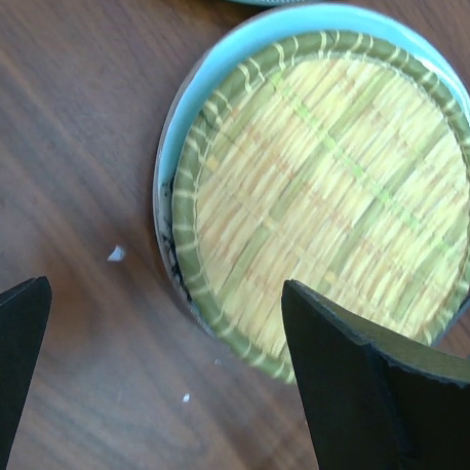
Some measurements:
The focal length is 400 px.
Right now, the yellow textured plate at column 328, row 193 is 114 mm from the gripper tips.
The mint-green plate at column 200, row 90 lies ahead of the gripper tips, along the gripper axis, by 91 mm.
To grasp the mint-green plate at column 200, row 90, the jaws have to slide right.
